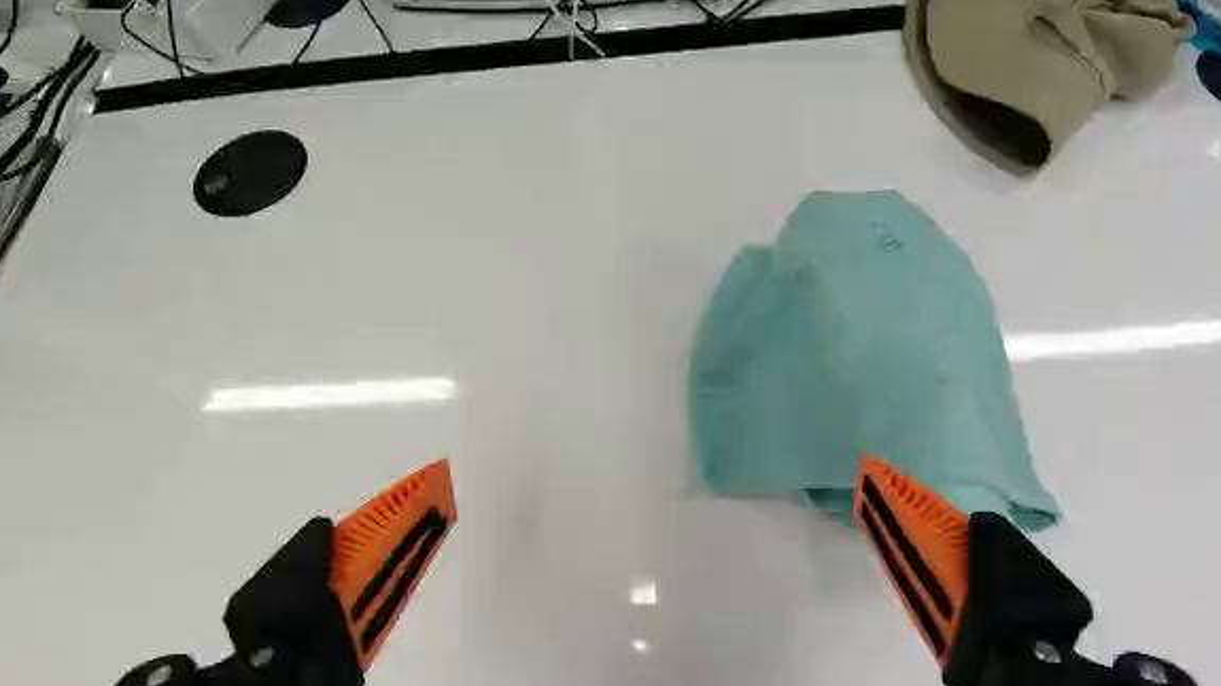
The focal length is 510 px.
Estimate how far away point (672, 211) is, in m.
0.356
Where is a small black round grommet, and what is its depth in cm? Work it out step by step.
Pixel: (249, 173)
Opposite edges: (195, 201), (303, 146)
Span in the image = √((303 - 195)² + (201 - 146)²) = 121 px
True span ≈ 8.8 cm
Depth = focal length · true span / span in the image = 510 · 8.8 / 121 = 37.1 cm
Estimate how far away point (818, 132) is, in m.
0.380
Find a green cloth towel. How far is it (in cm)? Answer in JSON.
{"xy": [863, 351], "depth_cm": 24.7}
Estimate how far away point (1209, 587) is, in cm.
24.1
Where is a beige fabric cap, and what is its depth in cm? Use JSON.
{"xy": [1054, 3], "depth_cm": 38.3}
